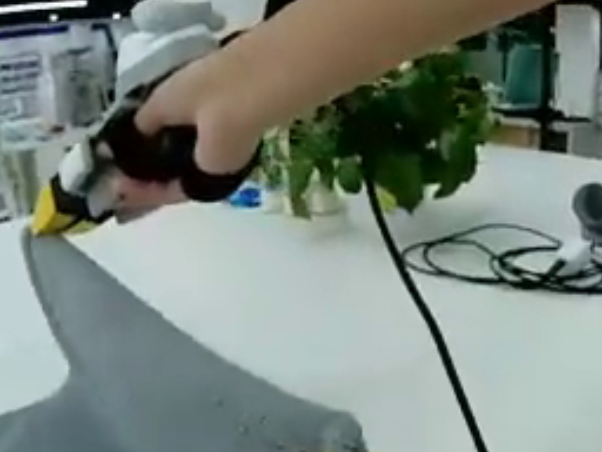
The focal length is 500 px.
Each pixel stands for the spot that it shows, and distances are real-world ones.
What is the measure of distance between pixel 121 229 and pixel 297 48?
0.75 meters

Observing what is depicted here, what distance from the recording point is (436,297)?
1.911 ft

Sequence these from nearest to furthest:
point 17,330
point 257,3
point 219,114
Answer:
point 219,114
point 17,330
point 257,3

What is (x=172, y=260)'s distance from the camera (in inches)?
28.59

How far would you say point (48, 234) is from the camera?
0.33 meters

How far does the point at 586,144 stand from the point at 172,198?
347.4cm

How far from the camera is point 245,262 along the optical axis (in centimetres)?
71.5

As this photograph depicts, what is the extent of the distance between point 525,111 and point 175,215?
1.51 metres

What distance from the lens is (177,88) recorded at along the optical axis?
0.881ft

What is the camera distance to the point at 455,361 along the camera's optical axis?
0.45m

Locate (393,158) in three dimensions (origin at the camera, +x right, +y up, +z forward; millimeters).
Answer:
(132, 97, 706)

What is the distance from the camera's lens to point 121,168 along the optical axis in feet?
0.95

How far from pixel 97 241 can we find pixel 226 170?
2.108 feet

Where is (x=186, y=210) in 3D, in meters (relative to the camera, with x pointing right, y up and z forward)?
(-0.232, 0.031, 0.995)

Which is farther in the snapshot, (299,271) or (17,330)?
(299,271)

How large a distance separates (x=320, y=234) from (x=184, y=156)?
0.55m

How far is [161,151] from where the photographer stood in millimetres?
292

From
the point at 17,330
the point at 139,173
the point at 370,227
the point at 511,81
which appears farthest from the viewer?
the point at 511,81

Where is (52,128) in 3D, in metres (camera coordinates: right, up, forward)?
(-1.553, 0.600, 2.786)

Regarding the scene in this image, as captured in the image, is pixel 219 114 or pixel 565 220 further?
pixel 565 220

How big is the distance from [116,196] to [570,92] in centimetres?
669.3

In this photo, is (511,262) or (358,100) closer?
(511,262)

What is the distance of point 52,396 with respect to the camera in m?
0.40
